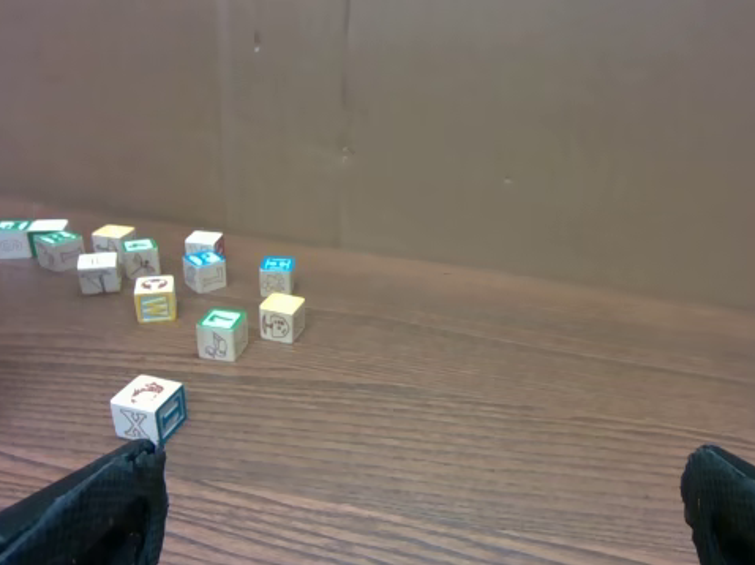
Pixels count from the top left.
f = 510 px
### left or right to line up w/ the cream cube at <220, 330>?
To center on the cream cube at <220, 330>, the arm must translate left.

### How far ahead along the tool axis is the cream cube at <220, 330> from the TCP in millimeters? A rough figure will do.
Along where the gripper points, the separation between its tips and the cream cube at <220, 330> is 273 millimetres.

